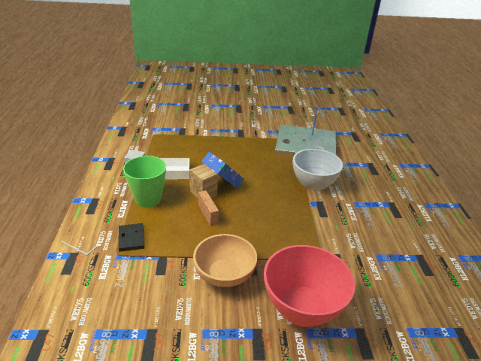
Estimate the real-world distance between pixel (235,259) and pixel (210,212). 11 cm.
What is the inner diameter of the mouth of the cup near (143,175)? 8 cm.
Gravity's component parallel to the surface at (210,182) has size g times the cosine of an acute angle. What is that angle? 1 deg.
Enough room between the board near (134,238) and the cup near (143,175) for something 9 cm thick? Nope.
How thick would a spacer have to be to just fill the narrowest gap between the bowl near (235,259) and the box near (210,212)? 7 cm.
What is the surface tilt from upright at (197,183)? 0 deg.
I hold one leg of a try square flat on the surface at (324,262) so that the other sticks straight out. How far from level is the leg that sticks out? 18 deg.
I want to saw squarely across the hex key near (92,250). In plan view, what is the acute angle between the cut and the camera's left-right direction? 63 deg.
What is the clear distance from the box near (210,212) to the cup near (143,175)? 7 cm.
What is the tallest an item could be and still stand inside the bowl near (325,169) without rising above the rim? 6 cm.
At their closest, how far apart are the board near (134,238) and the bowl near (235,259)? 11 cm.
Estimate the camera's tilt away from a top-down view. 55 deg.
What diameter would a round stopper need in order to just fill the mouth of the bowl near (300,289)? 14 cm.
